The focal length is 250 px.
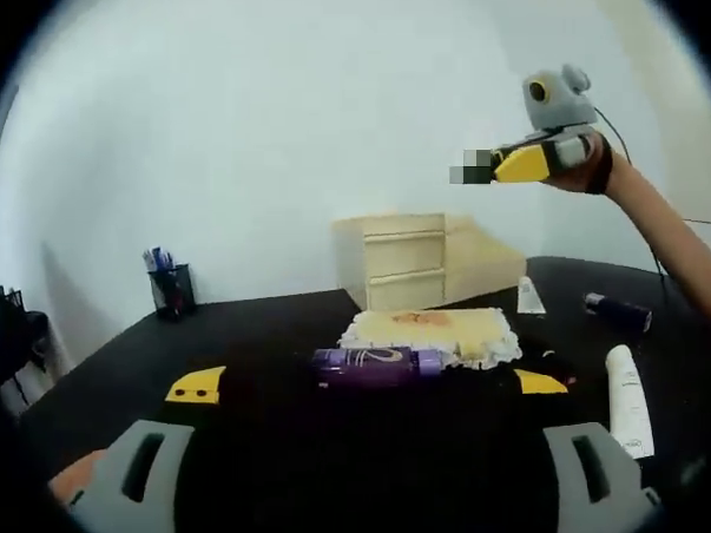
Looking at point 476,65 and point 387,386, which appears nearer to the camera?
point 387,386

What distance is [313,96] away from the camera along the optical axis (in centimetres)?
48.0

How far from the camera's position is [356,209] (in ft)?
1.790

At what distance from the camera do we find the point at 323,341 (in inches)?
11.67

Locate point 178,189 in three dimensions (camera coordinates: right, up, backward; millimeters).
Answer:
(-399, 170, -439)

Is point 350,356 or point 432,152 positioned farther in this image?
point 432,152

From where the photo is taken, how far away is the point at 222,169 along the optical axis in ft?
1.509

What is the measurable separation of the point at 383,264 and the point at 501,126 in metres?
0.666

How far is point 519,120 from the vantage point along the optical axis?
24.55 inches

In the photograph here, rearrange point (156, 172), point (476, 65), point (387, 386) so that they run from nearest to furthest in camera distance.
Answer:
point (387, 386) < point (156, 172) < point (476, 65)

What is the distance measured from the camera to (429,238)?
0.363 metres

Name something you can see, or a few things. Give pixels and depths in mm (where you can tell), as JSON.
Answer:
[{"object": "white bottle", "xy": [626, 386]}, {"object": "black table", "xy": [276, 333], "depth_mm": 327}, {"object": "dark bottle", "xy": [618, 313]}, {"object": "white tube", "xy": [530, 297], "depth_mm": 323}, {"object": "small wooden drawer chest", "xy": [407, 260], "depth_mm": 361}, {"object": "pen holder", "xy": [170, 288], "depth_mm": 383}]

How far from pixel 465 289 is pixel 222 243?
1.608 ft

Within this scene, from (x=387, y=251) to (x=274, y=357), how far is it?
0.206 meters

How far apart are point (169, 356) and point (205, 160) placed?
16.38 inches

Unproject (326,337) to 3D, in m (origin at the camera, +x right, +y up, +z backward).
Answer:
(-0.038, -0.090, -0.307)

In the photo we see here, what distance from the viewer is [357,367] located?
0.623ft

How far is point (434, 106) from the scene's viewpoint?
21.65 inches
